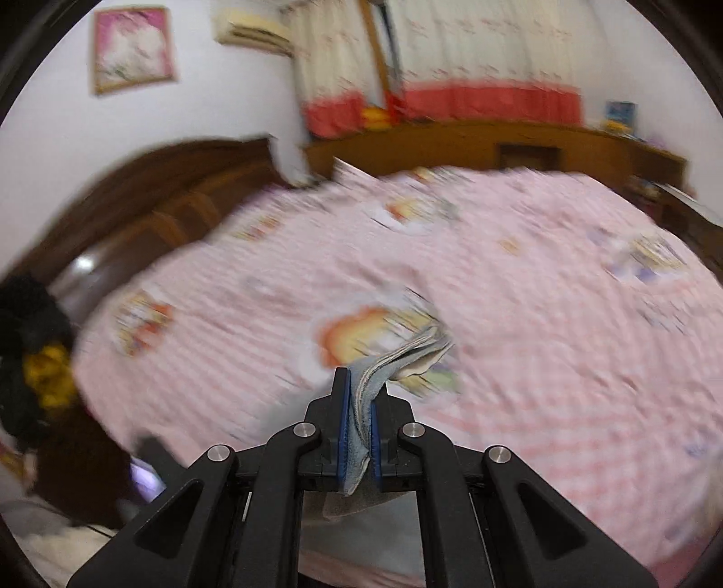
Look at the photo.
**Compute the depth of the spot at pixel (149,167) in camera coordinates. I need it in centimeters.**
Depth: 92.0 cm.

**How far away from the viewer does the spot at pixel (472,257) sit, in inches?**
I'd say 23.3 in.

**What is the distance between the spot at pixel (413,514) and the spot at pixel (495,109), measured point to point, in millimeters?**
roughly 2678 mm

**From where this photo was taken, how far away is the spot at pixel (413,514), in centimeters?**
Around 24.5 cm.

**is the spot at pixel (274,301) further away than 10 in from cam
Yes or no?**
yes

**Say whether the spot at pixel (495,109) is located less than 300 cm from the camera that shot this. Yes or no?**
yes

